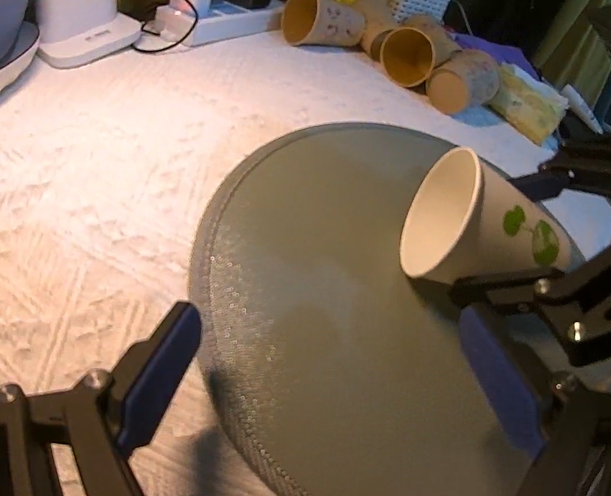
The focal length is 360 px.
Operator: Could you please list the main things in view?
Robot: There are black gripper parts with blue pads, a white cup with green leaves, a round grey mat, several brown cups, a white power strip and a pale textured table covering.
Operator: Roughly how far is the cup at [479, 226] from the spot at pixel [120, 90] in the actual scene?
Robot: 26.0 cm
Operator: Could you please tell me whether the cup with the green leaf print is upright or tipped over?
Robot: Tipped over on its side
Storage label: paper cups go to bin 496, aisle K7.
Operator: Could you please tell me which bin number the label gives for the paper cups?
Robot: Bin 496
Operator: Find the distance between the spot at pixel [91, 197] and the mat at [306, 301].
Robot: 12.5 cm
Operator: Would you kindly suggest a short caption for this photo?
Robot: Robot grippers around a leaf-print cup
